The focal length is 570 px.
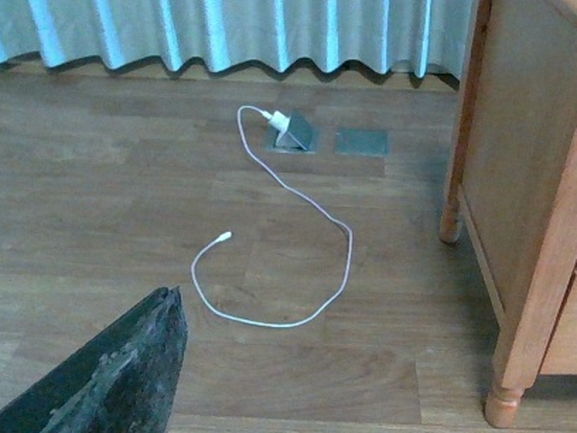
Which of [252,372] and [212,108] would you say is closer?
[252,372]

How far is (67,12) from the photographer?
155.6cm

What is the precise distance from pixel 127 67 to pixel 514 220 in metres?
1.334

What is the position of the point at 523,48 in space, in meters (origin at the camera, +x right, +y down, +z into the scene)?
(0.239, -0.170, 0.544)

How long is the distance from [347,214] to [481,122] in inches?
14.53

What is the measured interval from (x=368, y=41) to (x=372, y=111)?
0.236 meters

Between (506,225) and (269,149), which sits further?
(269,149)

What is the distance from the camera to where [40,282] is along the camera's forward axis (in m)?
0.943

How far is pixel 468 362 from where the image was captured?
756 mm

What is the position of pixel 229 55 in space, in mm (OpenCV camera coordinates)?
(-161, -451, 1593)

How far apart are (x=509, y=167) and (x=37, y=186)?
0.936 m

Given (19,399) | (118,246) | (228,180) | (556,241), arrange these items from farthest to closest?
(228,180), (118,246), (556,241), (19,399)

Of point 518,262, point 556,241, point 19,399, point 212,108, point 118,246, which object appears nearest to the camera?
point 19,399

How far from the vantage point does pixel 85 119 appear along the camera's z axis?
1.418 meters

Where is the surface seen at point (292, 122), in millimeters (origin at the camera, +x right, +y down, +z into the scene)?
(11, -217, 1303)

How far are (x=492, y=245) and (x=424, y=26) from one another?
95.5cm

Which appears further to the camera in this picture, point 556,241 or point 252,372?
point 252,372

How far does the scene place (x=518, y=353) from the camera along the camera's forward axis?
22.77 inches

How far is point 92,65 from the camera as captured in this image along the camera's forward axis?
65.42 inches

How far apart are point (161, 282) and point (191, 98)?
719mm

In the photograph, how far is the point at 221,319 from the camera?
85.6cm

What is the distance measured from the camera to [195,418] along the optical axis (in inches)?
28.21

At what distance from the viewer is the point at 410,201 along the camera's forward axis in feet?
3.557
